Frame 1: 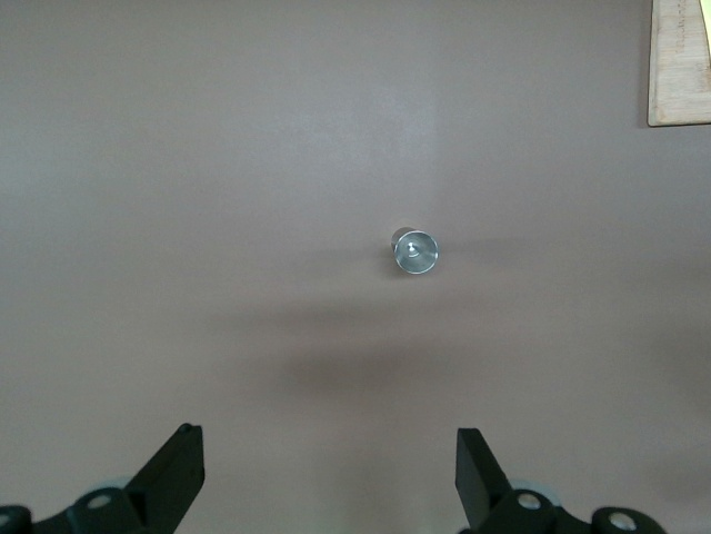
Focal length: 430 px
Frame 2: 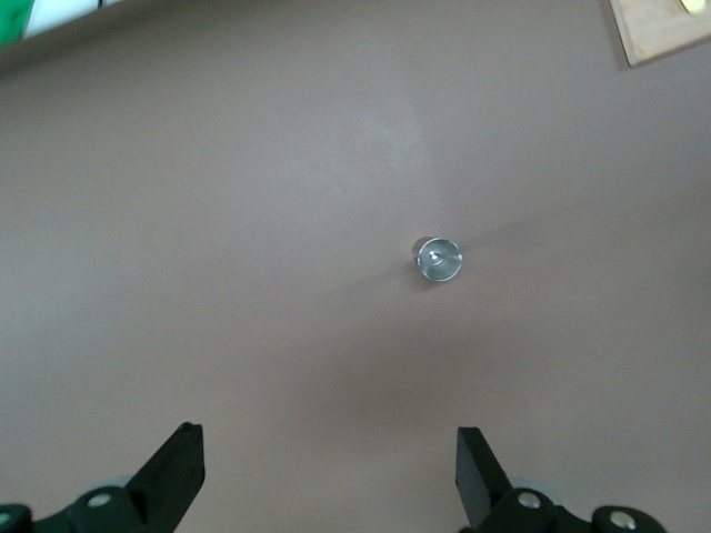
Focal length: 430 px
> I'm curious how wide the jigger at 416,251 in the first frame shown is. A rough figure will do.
That'd be about 0.05 m.
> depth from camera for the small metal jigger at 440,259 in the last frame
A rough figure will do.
About 0.58 m.
